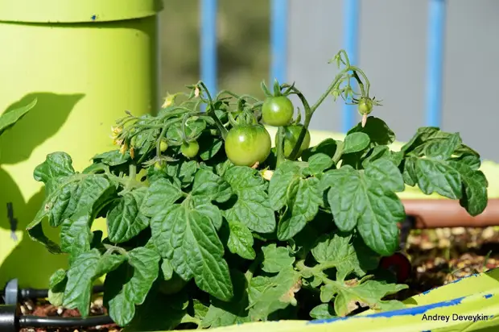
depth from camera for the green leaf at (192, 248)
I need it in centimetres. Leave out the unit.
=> 93
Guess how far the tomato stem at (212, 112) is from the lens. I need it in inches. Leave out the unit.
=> 39
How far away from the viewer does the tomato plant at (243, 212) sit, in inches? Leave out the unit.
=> 38
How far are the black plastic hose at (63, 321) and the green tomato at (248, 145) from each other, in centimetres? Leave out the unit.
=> 22
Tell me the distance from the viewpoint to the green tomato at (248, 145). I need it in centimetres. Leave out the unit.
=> 96
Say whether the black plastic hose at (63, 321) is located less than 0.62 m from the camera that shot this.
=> no
